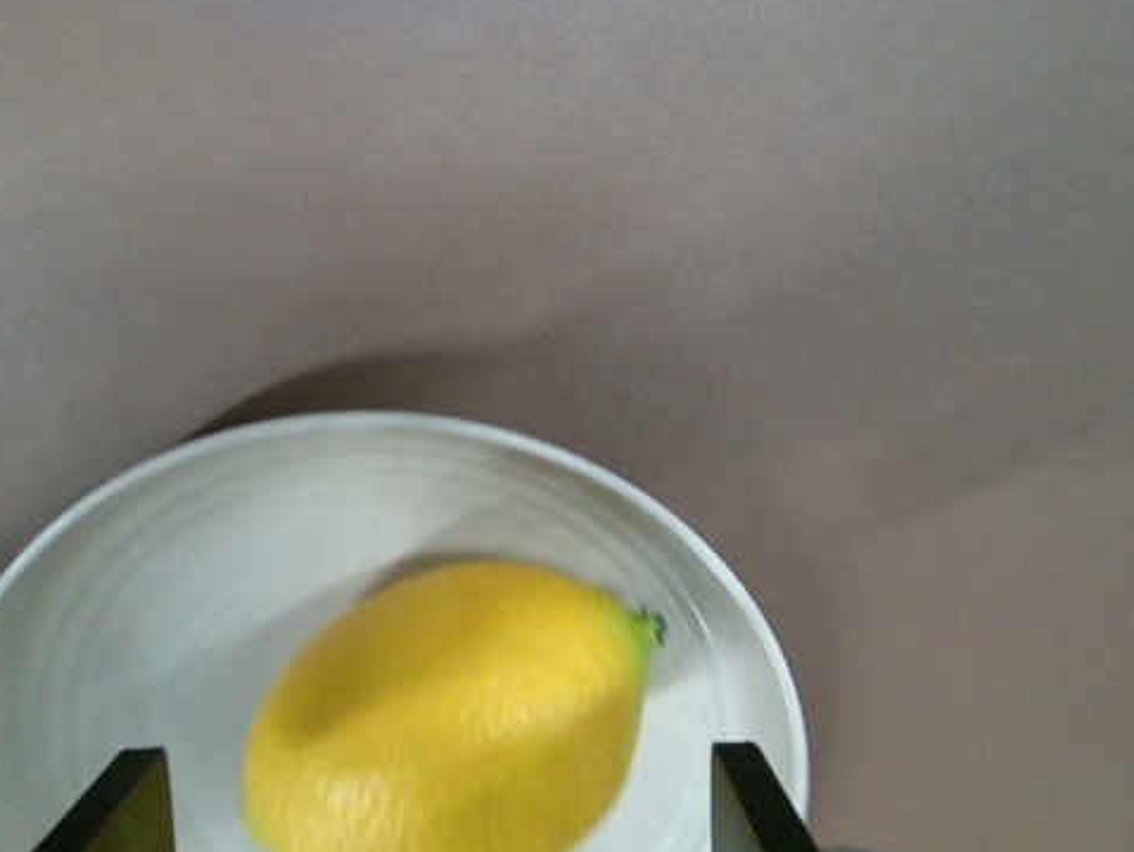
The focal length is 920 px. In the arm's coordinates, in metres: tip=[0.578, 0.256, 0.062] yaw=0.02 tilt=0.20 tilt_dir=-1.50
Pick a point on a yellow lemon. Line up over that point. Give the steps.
Yellow lemon: at (454, 741)
Where the gripper would land: (444, 729)
Gap right in the image ~ 0.001 m
Gap up in the image ~ -0.002 m
Image right, in the arm's axes = (cos(yaw), sin(yaw)) = (cos(0.02), sin(0.02)) = (1.000, 0.020)
Image up, in the arm's axes = (-sin(yaw), cos(yaw)) = (-0.020, 1.000)
Move = gap right * image right + gap up * image up = 0.001 * (1.000, 0.020) + (-0.002) * (-0.020, 1.000) = (0.001, -0.002) m
Target = tip + move = (0.578, 0.256) + (0.001, -0.002) = (0.579, 0.254) m
Distance to move = sqrt(0.001**2 + (-0.002)**2) = 0.002 m
Lined up to begin with (within 0.02 m)? 0.002 < 0.02, so yes
